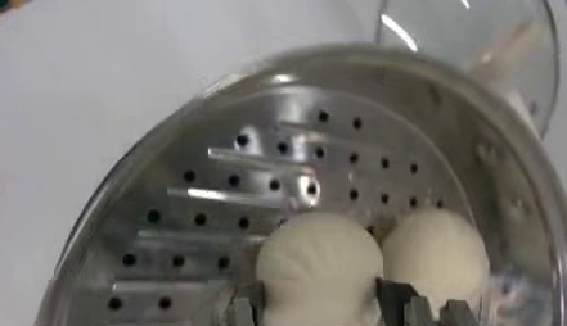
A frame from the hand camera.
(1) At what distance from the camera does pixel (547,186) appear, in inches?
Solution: 9.6
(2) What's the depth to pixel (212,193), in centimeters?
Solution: 23.5
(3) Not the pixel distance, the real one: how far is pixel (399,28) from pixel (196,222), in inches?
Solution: 13.5
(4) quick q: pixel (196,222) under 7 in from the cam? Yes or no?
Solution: No.
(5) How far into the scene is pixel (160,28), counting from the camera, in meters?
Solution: 0.374
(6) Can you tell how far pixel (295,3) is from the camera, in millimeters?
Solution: 423
